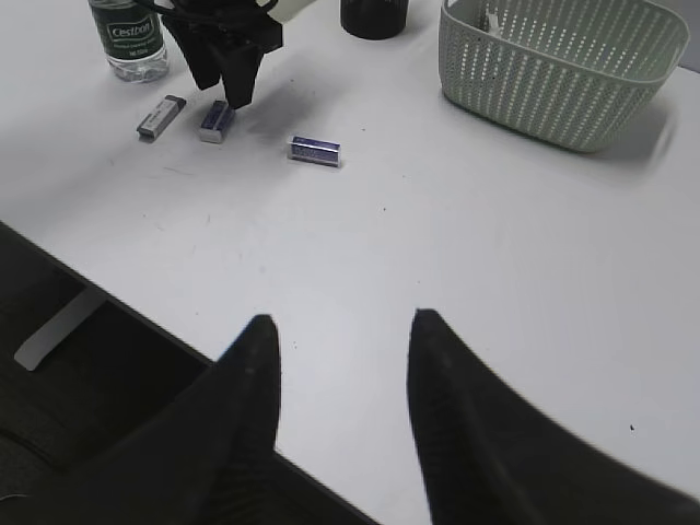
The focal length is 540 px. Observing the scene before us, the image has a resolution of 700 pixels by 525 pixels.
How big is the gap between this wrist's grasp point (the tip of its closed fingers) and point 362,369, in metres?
0.243

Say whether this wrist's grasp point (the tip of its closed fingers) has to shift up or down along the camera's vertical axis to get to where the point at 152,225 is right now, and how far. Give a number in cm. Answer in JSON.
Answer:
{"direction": "up", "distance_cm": 3.9}

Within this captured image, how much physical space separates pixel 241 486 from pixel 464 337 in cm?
30.8

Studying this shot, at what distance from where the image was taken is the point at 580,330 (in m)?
0.378

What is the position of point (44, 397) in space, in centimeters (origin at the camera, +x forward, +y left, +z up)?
(104.5, 59.5, -29.9)

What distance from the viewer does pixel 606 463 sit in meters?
0.067

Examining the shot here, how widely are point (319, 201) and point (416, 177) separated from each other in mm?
89

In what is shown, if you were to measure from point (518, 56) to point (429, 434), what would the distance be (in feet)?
1.374

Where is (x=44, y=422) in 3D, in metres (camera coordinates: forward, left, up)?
(1.015, 0.579, -0.338)

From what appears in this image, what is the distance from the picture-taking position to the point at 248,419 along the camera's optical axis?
8.6 cm

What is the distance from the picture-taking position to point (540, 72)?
1.473ft

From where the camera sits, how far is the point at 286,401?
34.3cm

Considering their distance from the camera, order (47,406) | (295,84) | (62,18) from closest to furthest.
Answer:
(295,84) < (62,18) < (47,406)

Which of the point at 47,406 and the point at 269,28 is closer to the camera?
the point at 269,28

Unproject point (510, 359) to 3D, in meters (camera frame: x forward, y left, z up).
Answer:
(0.363, -0.106, -0.079)

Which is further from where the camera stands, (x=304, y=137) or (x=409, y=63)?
(x=409, y=63)

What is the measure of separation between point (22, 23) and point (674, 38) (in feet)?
2.209

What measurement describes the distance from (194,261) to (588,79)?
34.1 centimetres

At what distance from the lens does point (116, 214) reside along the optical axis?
439mm

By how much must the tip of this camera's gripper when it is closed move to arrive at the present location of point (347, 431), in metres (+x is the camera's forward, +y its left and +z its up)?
(0.210, 0.002, -0.091)

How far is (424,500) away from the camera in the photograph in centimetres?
30.8

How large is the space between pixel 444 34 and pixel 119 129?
313 millimetres

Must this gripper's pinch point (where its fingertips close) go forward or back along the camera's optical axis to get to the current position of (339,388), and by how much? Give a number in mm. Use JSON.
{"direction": "forward", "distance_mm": 227}

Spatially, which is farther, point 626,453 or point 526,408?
point 626,453

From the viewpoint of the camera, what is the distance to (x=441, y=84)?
1.838 ft

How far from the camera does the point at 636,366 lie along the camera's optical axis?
362 mm

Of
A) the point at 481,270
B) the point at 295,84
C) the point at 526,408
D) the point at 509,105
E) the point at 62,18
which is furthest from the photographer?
the point at 62,18
